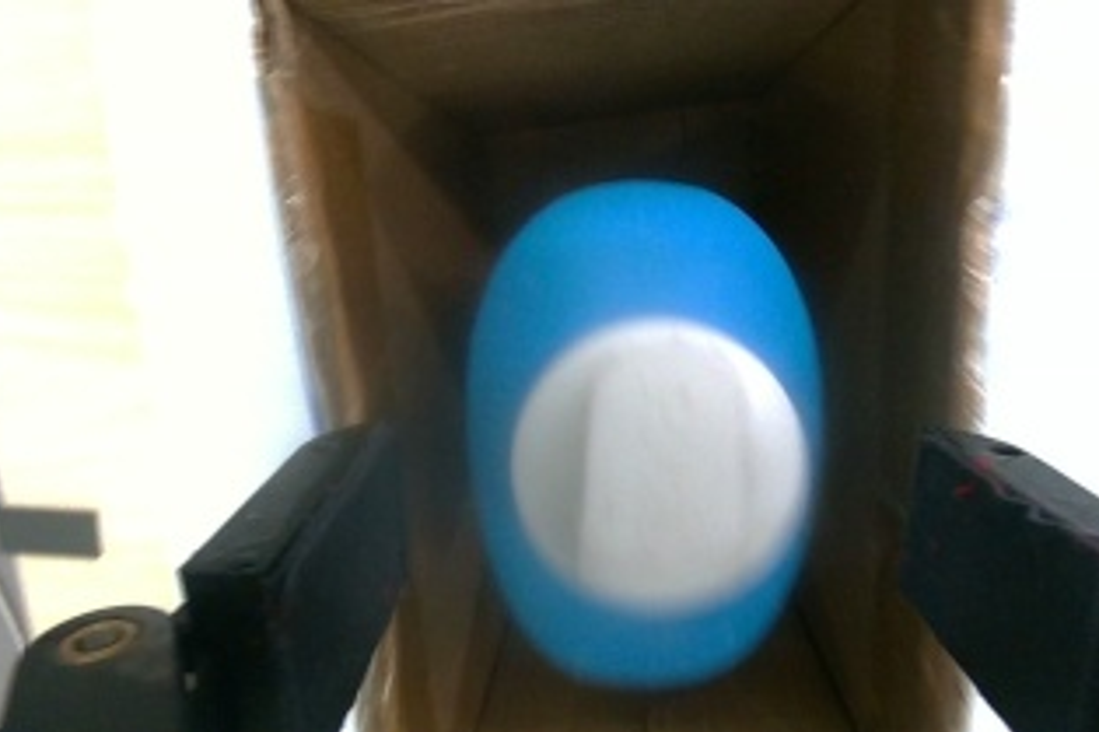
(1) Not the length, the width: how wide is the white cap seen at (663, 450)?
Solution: Approximately 1.5 in
